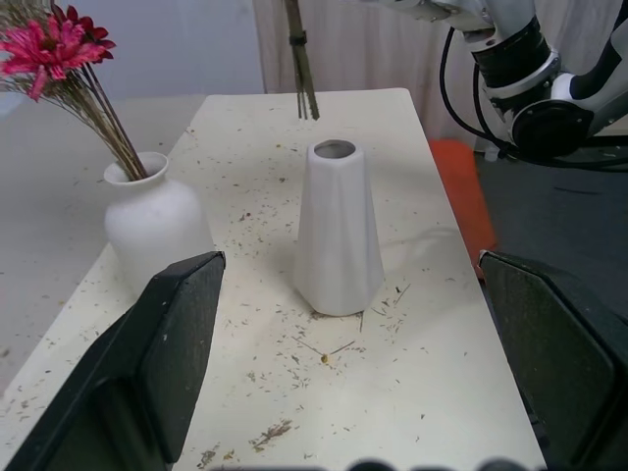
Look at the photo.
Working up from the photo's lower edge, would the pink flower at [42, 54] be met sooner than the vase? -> No.
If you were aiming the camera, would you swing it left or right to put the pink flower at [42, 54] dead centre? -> Left.
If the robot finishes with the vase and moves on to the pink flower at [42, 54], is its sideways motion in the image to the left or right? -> Left.
